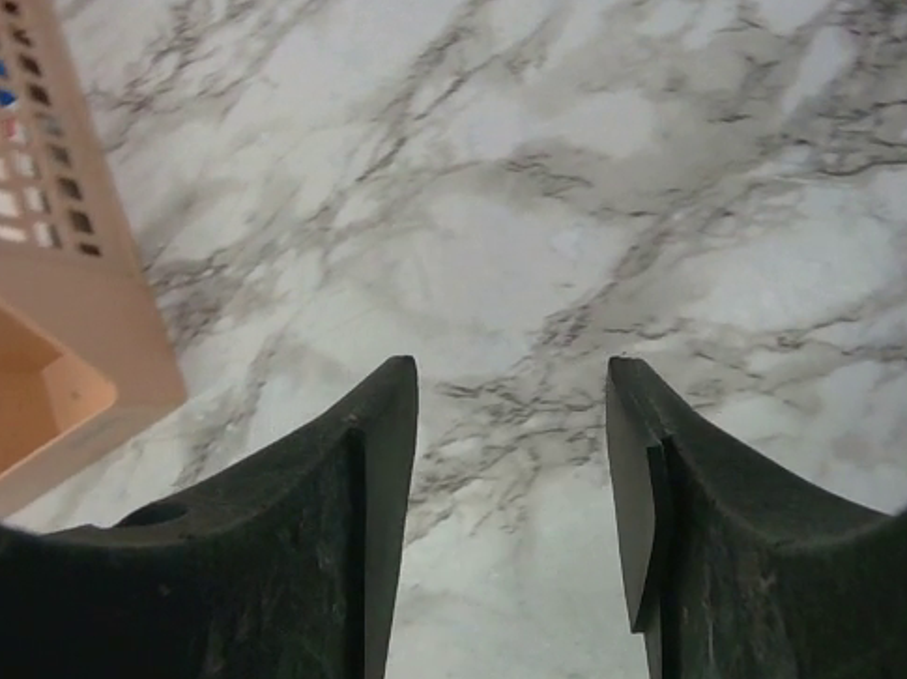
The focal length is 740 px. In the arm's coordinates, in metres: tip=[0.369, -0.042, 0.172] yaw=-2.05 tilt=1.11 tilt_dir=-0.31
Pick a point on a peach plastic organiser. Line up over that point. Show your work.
Peach plastic organiser: pixel (42, 259)
Going straight down, the gripper lands at: (652, 397)
Gap right in the image ≈ -0.260 m
Gap up in the image ≈ 0.064 m
Image right, in the arm's axes = (cos(yaw), sin(yaw)) = (cos(-2.05), sin(-2.05)) = (-0.461, -0.887)
Image up, in the arm's axes = (-sin(yaw), cos(yaw)) = (0.887, -0.461)
Move = gap right × image right + gap up × image up = -0.260 × (-0.461, -0.887) + 0.064 × (0.887, -0.461) = (0.177, 0.201) m
Goal = tip + move = (0.369, -0.042) + (0.177, 0.201) = (0.546, 0.159) m
Distance to move = √(0.177² + 0.201²) = 0.268 m
Already lined up (within 0.02 m)? 0.268 ≥ 0.02, so no
